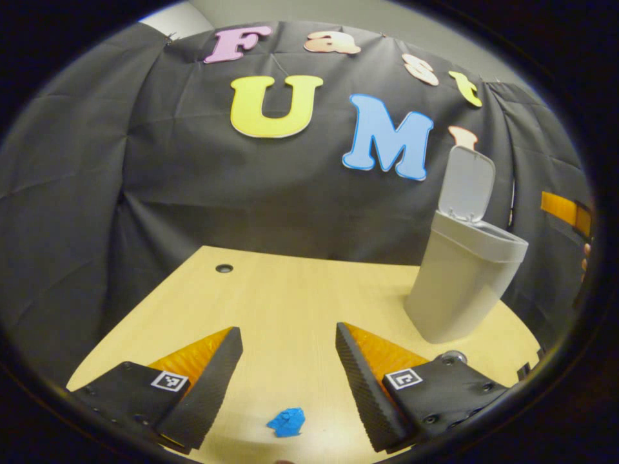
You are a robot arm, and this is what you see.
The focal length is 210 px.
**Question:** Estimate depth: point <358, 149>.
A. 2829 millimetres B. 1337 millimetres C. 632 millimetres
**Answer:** C.

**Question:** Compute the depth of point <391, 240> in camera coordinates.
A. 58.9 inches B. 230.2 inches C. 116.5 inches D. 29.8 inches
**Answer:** D.

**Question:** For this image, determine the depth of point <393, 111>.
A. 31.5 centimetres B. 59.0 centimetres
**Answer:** B.

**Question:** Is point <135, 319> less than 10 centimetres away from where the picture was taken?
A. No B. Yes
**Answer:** A.

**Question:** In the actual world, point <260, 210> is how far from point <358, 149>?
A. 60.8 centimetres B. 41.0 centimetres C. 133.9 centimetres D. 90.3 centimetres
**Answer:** B.

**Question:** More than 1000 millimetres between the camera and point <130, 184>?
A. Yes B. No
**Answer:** B.

